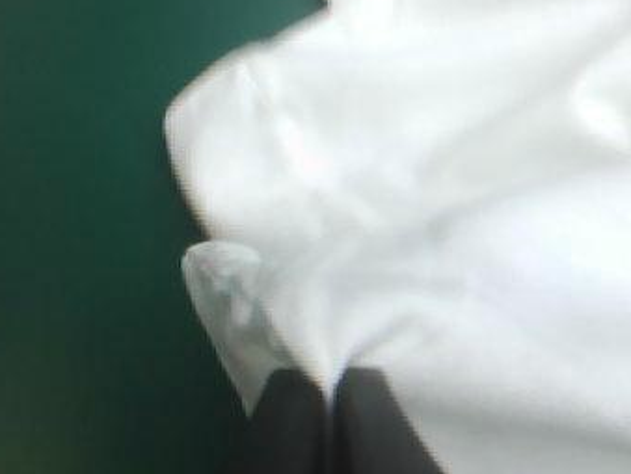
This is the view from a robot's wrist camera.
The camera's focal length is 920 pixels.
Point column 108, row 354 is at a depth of 245 mm.
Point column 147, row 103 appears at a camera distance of 250 mm.
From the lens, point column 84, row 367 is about 245 mm away.
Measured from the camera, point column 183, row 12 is 251 mm away.
